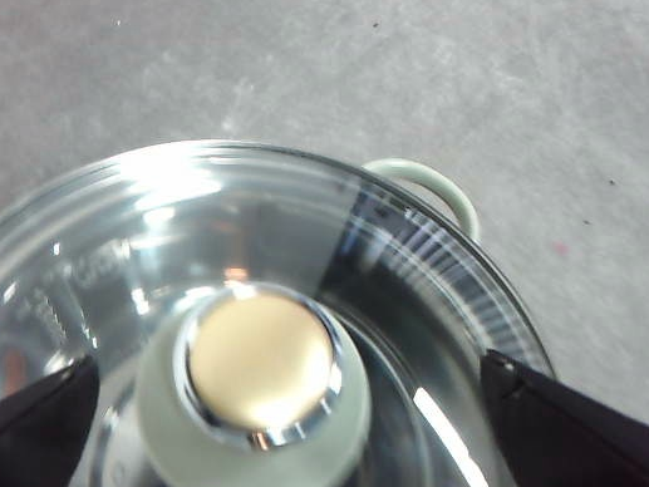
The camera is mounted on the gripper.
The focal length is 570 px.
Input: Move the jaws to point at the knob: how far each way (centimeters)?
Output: Left by 0.9 centimetres; down by 1.7 centimetres.
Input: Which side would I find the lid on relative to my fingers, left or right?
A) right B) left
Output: B) left
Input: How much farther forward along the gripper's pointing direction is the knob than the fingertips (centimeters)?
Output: 0.9 centimetres.
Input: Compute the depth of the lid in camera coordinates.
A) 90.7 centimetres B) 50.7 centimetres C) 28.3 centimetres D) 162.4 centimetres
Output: C) 28.3 centimetres
